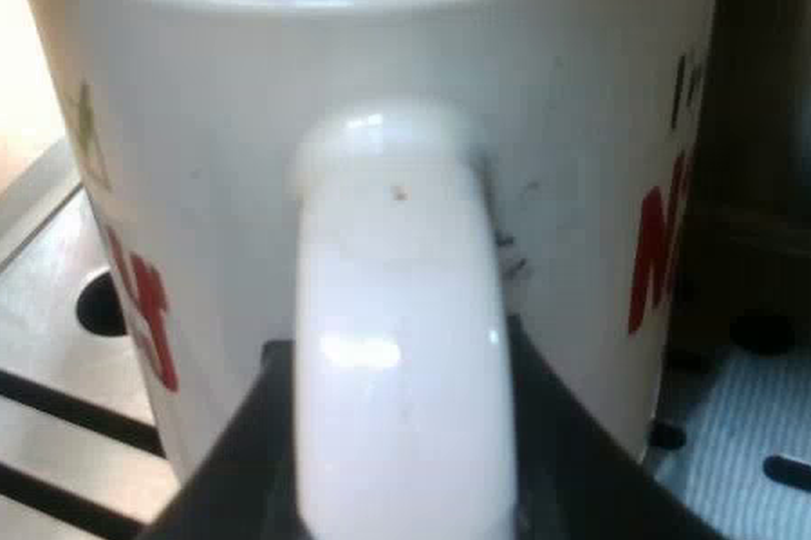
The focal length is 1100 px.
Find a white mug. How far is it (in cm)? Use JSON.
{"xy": [376, 38], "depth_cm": 10.4}
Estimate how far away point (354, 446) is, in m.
0.082
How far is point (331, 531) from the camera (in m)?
0.080
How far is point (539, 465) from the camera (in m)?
0.083
